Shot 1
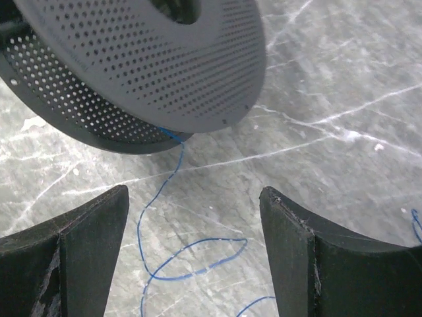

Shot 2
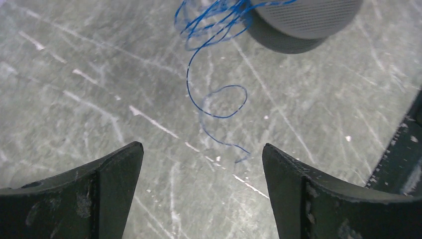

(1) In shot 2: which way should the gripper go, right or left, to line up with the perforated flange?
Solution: Right.
